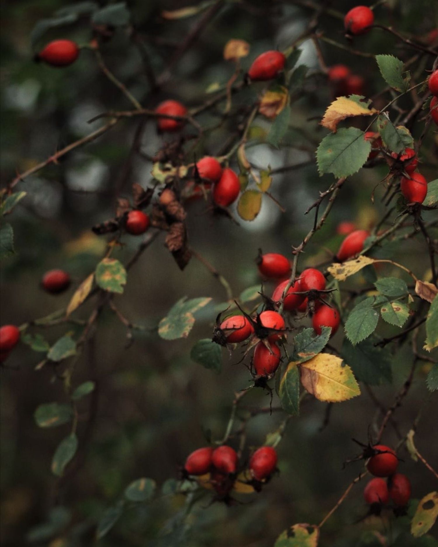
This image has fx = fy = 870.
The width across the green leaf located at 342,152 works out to 21 mm.
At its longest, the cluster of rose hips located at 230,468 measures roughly 40 mm.
